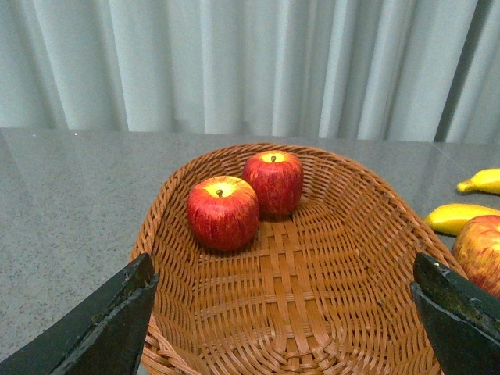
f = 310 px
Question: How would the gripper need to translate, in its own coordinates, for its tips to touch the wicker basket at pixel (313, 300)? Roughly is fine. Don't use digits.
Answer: Right by forty-five millimetres; down by one hundred thirty-nine millimetres; forward by one hundred three millimetres

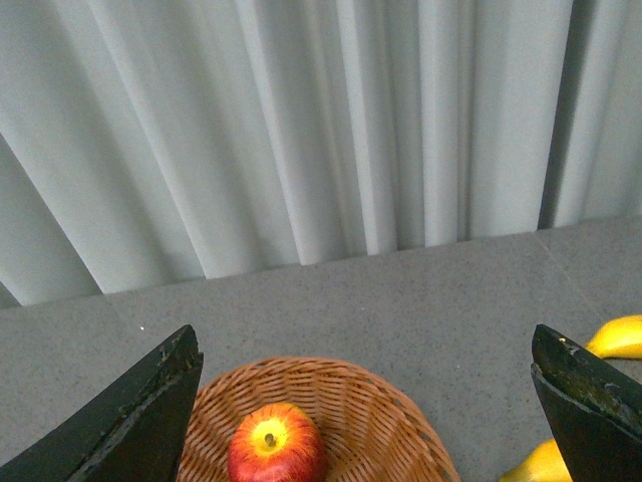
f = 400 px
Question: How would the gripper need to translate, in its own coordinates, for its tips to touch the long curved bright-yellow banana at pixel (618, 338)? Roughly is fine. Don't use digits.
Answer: Right by two hundred sixty-two millimetres; down by one hundred eighty-three millimetres; forward by one hundred ninety-two millimetres

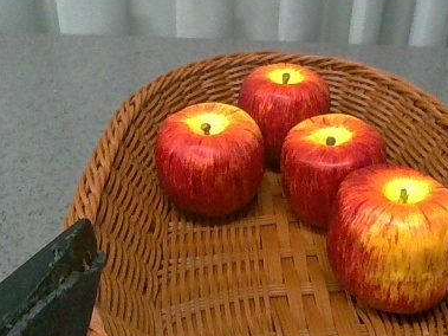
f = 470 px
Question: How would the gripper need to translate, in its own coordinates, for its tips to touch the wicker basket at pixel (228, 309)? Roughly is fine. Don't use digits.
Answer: Left by sixteen millimetres; down by one hundred thirty-seven millimetres; forward by eighty-eight millimetres

